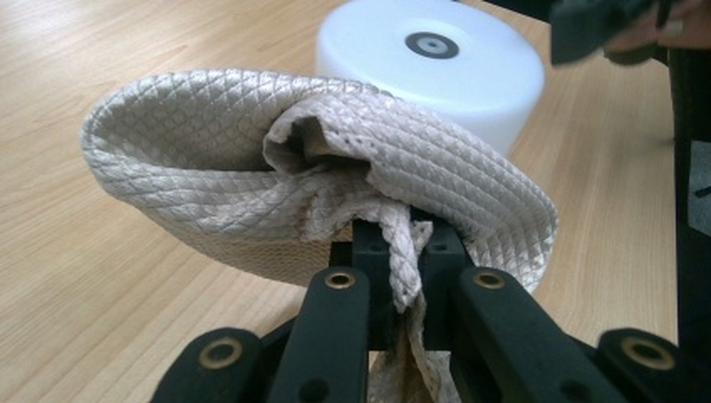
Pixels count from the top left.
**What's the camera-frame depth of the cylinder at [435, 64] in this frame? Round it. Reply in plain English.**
The distance from the camera to the cylinder at [435, 64] is 12cm.

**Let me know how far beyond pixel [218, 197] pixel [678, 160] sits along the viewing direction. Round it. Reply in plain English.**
From the viewpoint, pixel [678, 160] is farther than pixel [218, 197] by approximately 22cm.

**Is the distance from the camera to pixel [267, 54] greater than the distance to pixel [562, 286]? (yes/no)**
Yes

